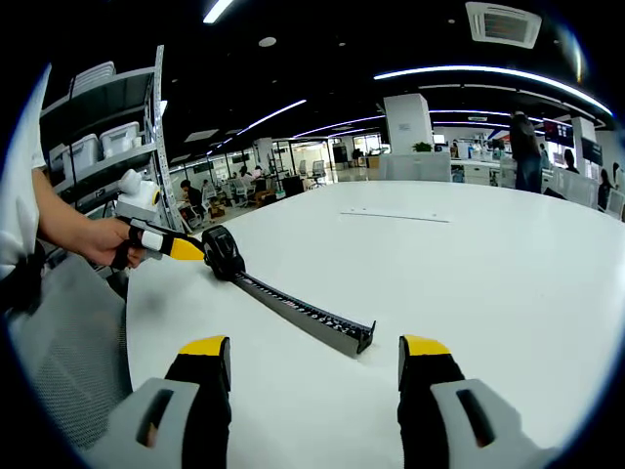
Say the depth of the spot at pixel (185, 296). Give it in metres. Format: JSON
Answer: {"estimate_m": 0.29}
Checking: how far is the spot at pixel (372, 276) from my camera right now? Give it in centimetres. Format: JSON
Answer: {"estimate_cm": 27}
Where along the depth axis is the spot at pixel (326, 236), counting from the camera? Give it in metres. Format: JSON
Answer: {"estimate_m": 0.42}
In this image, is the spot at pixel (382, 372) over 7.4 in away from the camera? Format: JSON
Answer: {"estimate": false}
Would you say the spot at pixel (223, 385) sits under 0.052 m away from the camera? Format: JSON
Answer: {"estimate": false}
